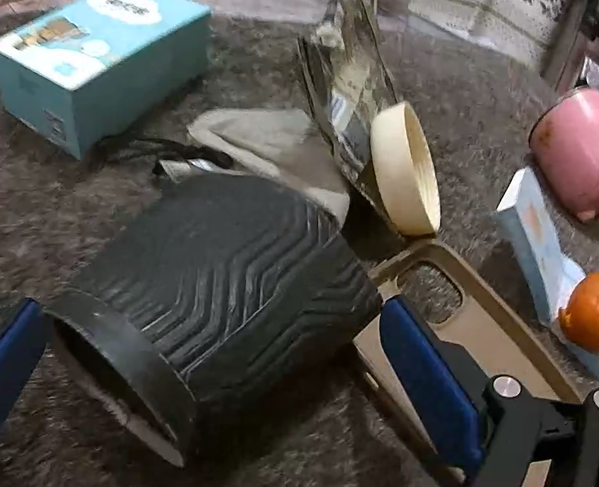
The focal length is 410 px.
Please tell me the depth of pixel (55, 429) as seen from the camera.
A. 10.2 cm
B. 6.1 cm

A. 10.2 cm

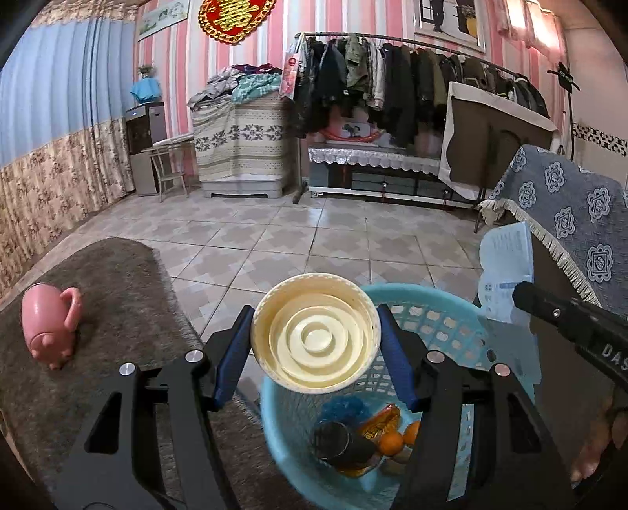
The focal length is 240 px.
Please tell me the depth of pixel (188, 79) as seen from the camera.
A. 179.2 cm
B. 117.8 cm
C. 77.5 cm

A. 179.2 cm

